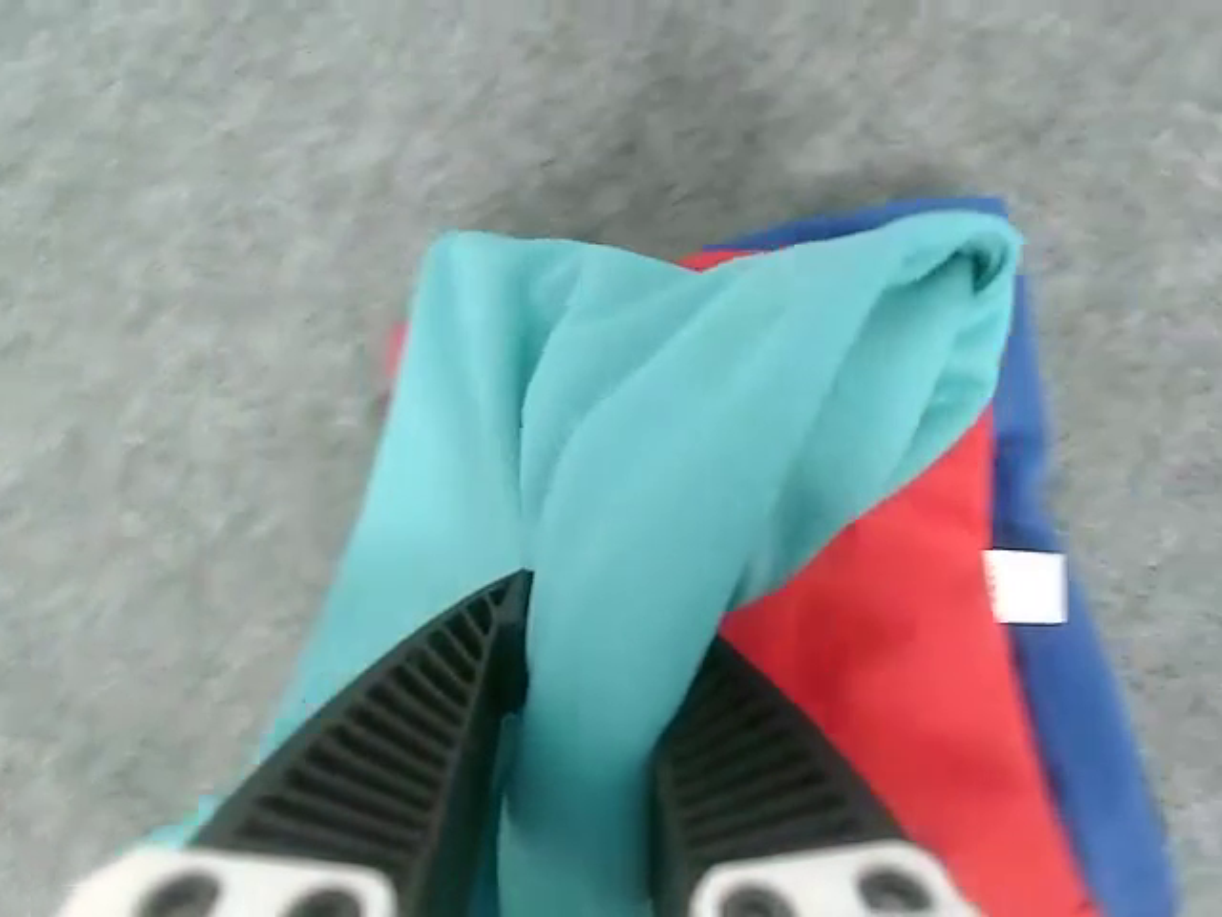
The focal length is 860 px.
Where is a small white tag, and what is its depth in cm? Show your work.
Location: (1024, 577)
Endpoints: (1025, 553), (1025, 623)
Size in pixels = 623 - 553 = 70 px
True size: about 1.5 cm
Distance from the camera = focal length * true size / size in pixels = 860 * 1.5 / 70 = 18.4 cm
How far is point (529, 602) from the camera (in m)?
0.126
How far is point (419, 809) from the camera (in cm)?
8.7
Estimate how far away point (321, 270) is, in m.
0.274
